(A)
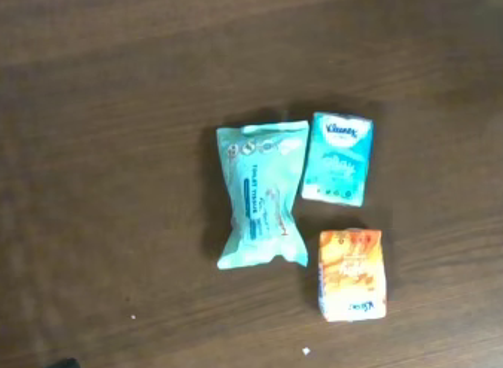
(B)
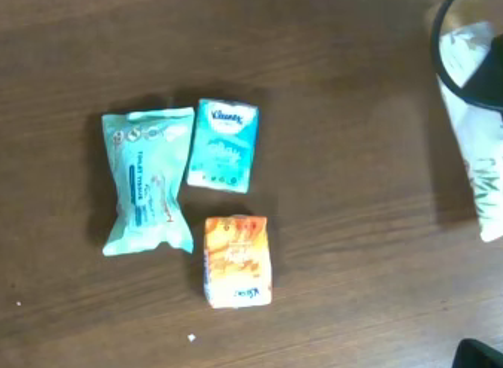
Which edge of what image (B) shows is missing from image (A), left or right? right
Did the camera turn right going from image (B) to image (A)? no
